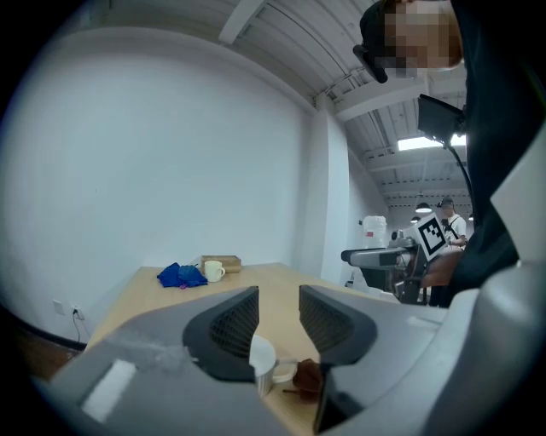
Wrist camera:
> Which sits further from the lens, the point at x=386, y=187 or the point at x=291, y=283?
The point at x=386, y=187.
> Please report the distance between the lens and the point at x=348, y=234.
2.23 meters.
> What's the range from the camera to the point at x=288, y=288?
0.61 meters.
